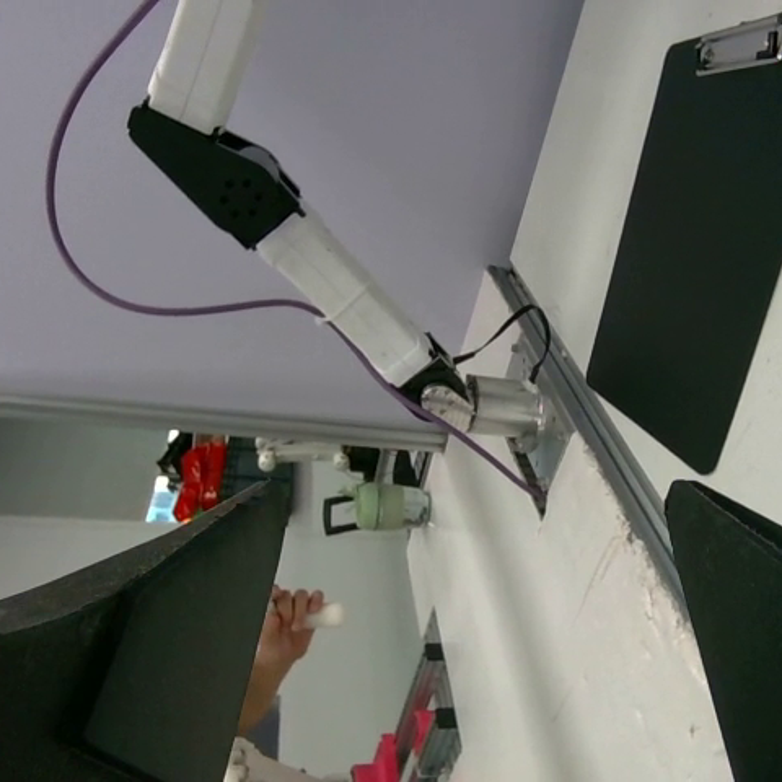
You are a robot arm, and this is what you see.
Does the black clipboard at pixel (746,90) sit on the left-hand side of the gripper in this picture? Return a boolean.
False
How far ahead along the tool axis is the black clipboard from the TCP? No need to be exact.
About 373 millimeters.
